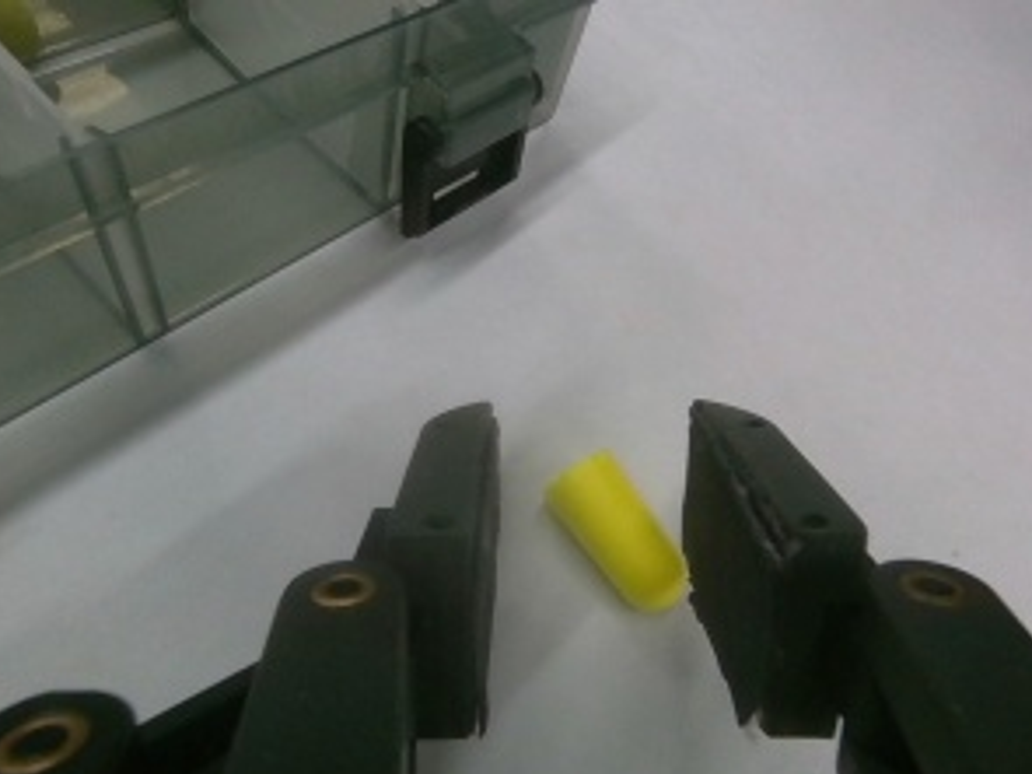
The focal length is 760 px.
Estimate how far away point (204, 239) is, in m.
0.108
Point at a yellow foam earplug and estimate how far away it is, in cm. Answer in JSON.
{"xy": [596, 502], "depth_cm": 11.3}
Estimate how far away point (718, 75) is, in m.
0.189
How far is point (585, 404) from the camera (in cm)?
13.4
